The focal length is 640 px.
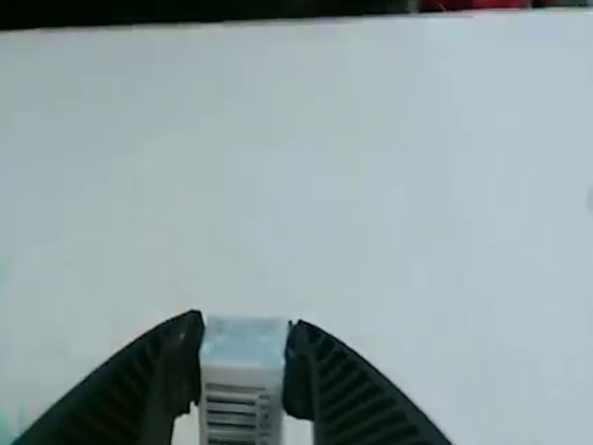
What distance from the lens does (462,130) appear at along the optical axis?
396 millimetres

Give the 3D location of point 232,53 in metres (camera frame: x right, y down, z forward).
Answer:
(-0.043, -0.112, 0.428)

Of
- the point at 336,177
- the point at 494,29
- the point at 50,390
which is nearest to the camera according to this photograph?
the point at 50,390

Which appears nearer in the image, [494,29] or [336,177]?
[336,177]

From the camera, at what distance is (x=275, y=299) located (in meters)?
0.30

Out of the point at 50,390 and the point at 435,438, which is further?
the point at 50,390

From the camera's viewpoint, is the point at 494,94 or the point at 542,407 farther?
the point at 494,94

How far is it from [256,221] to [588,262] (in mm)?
167

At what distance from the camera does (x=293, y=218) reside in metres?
0.34

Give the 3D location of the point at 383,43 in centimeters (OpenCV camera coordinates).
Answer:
(6.1, -12.6, 45.9)

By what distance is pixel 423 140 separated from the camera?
38.7 centimetres

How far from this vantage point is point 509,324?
299 mm

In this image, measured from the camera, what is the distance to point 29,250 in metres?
0.31

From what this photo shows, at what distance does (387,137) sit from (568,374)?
169 millimetres

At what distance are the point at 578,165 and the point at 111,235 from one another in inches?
10.40

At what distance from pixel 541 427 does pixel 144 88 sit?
0.29 meters

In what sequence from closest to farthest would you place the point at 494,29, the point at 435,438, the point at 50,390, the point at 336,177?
the point at 435,438 → the point at 50,390 → the point at 336,177 → the point at 494,29

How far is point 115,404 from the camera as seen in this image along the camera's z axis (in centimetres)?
9.8

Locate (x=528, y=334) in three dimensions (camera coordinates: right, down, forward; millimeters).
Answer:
(105, 51, 296)

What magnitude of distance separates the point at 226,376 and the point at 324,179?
9.68 inches

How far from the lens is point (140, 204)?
1.099 feet

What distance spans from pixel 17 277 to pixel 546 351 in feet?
0.81

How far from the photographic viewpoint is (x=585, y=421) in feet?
0.88
